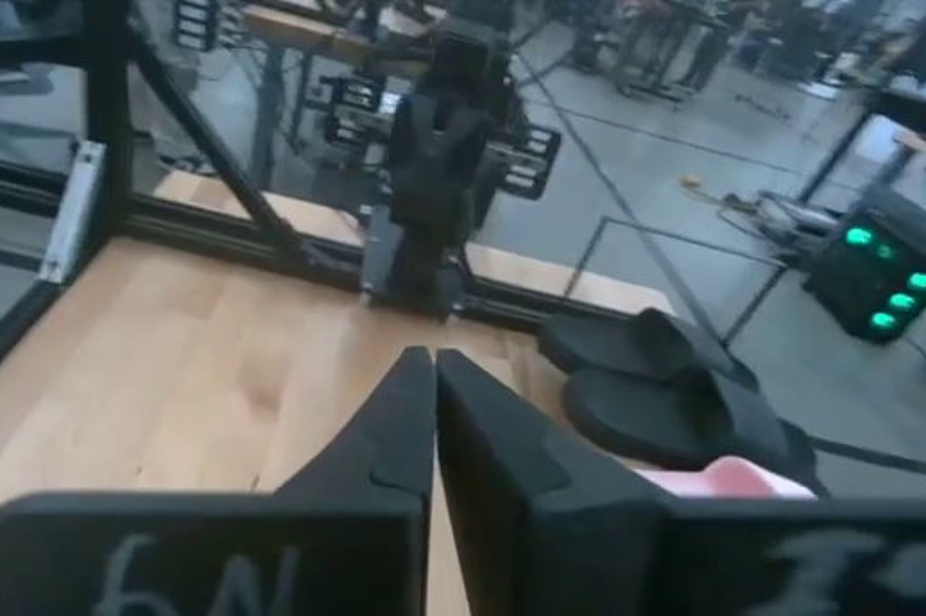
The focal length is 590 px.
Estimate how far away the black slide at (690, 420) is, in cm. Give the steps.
Real size ≈ 22.4 cm
Edge pixels: (563, 399), (807, 440)
Size in pixels = √((807 − 563)² + (440 − 399)²) = 247 px
Distance from the camera = focal length × real size ÷ size in pixels = 590 × 22.4 ÷ 247 = 53.5 cm
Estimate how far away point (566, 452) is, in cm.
7.1
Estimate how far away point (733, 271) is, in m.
3.208
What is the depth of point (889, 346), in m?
2.889
